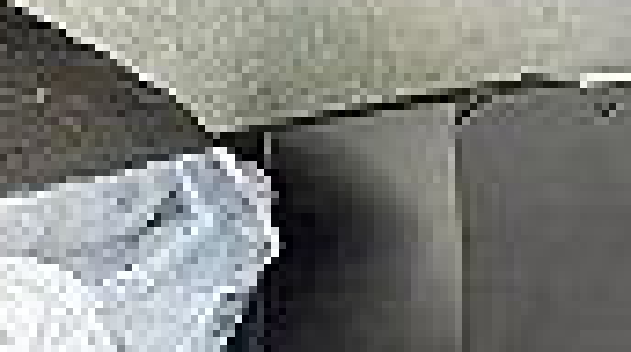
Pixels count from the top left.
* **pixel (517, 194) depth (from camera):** 36.3 centimetres.
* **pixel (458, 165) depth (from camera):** 38.7 centimetres.
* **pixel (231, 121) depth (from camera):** 83.9 centimetres.
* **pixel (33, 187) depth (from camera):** 34.6 centimetres.
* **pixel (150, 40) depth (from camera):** 90.2 centimetres.
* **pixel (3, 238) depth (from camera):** 35.3 centimetres.
